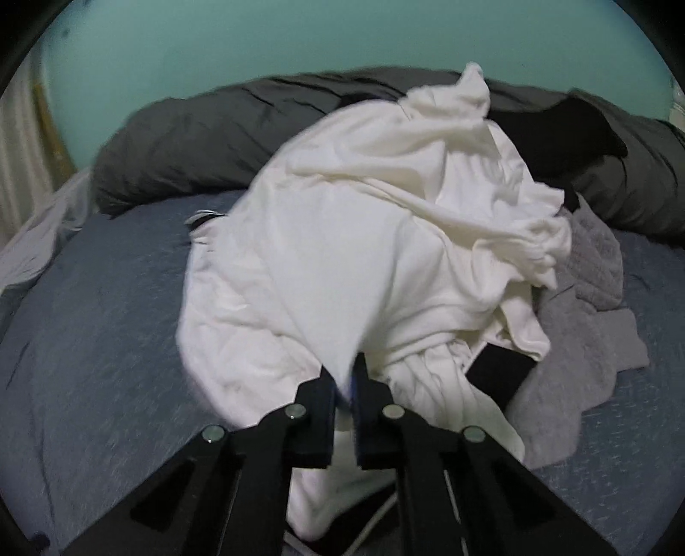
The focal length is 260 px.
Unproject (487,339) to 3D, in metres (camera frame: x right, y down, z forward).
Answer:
(0.097, 0.030, 0.154)

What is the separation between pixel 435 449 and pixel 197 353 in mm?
191

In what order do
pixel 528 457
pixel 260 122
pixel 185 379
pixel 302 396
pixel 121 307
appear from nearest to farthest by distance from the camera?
1. pixel 302 396
2. pixel 528 457
3. pixel 185 379
4. pixel 121 307
5. pixel 260 122

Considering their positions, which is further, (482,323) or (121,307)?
(121,307)

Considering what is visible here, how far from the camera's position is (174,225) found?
364mm

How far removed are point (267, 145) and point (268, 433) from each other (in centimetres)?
38.1

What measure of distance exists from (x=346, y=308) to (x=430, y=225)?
0.075 metres

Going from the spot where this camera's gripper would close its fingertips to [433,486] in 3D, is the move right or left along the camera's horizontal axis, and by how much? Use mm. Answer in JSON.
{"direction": "right", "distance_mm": 21}

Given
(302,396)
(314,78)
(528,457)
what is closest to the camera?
(302,396)

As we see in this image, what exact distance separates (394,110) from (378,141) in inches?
2.49

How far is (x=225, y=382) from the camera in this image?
167 mm

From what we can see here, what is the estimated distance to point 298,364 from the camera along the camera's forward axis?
0.156 metres

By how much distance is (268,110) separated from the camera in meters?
0.344

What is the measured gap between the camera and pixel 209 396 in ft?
0.575

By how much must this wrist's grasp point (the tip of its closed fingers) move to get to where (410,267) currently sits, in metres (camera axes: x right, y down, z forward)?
(0.037, -0.051, 0.014)

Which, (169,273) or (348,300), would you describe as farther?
(169,273)

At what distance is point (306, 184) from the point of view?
0.190m

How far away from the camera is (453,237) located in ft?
0.510

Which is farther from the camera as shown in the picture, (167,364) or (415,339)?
(167,364)

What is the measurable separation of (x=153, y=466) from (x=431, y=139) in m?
0.354

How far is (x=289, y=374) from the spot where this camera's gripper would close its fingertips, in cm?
4.4

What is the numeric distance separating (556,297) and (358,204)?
0.189 m

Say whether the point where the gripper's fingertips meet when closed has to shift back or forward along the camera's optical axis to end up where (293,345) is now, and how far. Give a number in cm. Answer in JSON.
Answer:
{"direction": "forward", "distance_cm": 3.1}

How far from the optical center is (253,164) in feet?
1.140

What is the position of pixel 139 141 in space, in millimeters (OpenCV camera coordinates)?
(-445, -335, 374)

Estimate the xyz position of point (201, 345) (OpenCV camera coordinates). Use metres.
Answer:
(-0.114, 0.042, 0.190)

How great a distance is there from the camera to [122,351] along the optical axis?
21.4cm
